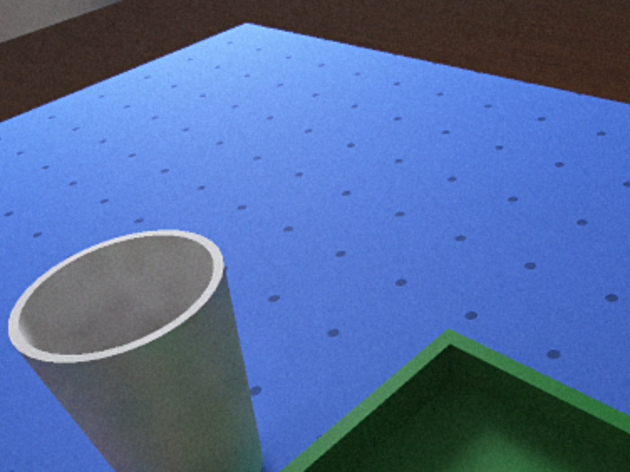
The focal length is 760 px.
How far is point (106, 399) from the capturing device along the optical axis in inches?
8.94

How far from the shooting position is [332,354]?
329mm

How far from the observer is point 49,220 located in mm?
492

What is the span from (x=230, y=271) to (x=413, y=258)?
3.76 inches

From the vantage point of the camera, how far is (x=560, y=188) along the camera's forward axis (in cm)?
40.0

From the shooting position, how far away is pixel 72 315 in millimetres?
266

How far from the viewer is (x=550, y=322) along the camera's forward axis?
1.030 ft

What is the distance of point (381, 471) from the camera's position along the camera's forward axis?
26.6cm

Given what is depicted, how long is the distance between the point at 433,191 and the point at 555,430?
19.0 centimetres

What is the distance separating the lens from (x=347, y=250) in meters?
0.394

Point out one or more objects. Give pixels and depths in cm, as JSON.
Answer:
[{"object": "cup", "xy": [153, 384], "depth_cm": 22.7}]

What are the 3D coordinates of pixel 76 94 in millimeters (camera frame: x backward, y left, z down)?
(-682, 200, -120)

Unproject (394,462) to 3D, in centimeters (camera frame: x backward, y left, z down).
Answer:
(-26.8, -2.9, 8.1)
